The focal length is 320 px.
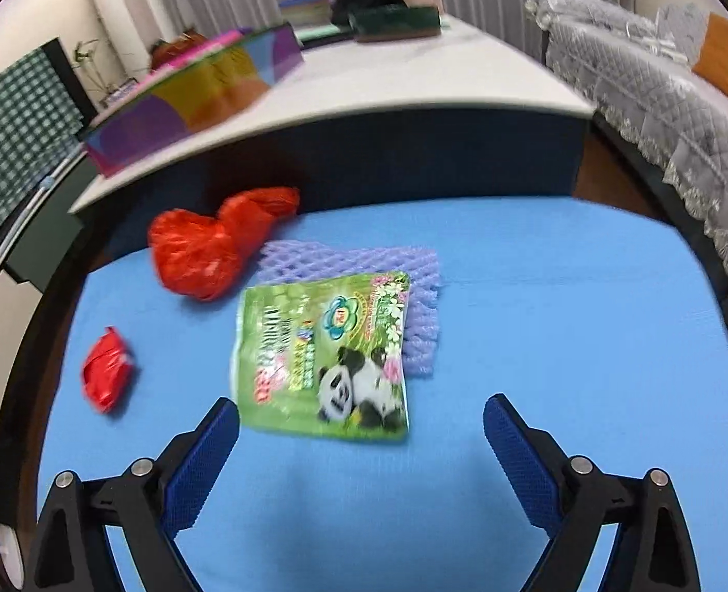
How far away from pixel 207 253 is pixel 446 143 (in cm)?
19.8

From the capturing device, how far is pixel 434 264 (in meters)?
0.207

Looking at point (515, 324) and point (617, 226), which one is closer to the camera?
point (515, 324)

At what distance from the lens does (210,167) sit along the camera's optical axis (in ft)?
0.792

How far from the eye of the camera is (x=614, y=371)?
150 mm

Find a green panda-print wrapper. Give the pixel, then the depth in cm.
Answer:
[325,364], 17.7 cm

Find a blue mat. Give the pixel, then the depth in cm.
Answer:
(542, 297), 18.9 cm

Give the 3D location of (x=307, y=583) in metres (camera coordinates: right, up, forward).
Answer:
(-0.031, -0.157, 0.119)

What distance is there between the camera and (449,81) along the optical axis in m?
0.209

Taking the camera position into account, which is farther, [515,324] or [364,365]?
[515,324]

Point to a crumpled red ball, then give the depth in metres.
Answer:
(107,370), 0.201 metres

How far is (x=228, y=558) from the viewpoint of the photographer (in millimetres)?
130

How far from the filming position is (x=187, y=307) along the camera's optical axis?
25.3 centimetres

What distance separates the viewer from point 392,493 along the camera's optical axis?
14.4cm

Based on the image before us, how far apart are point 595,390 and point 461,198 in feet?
0.584

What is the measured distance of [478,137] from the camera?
0.201m

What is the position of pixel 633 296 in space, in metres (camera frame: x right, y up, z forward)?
(0.199, 0.004, 0.173)

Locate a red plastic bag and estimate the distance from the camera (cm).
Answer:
(211, 245), 22.5 cm

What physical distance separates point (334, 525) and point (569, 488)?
131 millimetres

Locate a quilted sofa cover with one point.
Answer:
(671, 121)

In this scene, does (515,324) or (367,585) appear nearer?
(367,585)

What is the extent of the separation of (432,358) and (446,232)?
9.9cm

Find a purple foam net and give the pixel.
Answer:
(361, 261)
